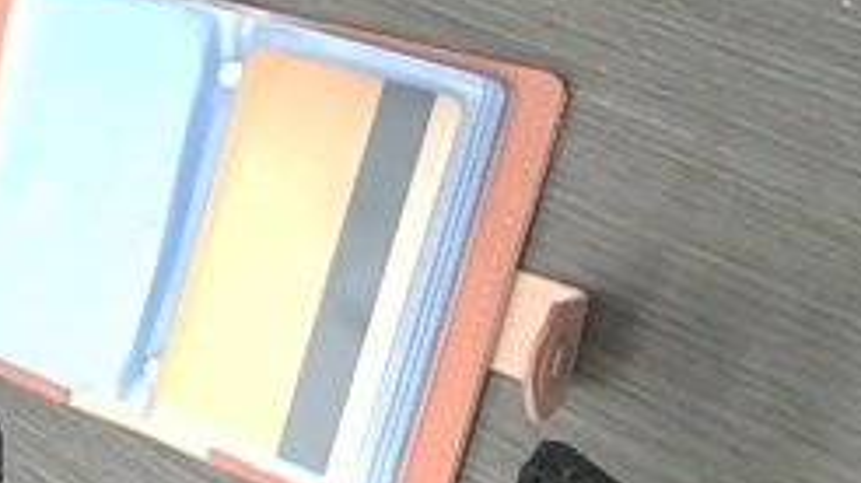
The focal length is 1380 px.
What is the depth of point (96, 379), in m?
0.328
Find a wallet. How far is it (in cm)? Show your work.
Location: (225, 225)
Endpoints: (178, 446), (280, 17)
Size in pixels = sqrt((280 - 178)**2 + (446 - 17)**2) = 441 px
True size ~ 10.0 cm
Distance from the camera = focal length * true size / size in pixels = 1380 * 10.0 / 441 = 31.3 cm
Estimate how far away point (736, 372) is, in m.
0.263
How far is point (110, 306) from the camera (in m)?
0.326
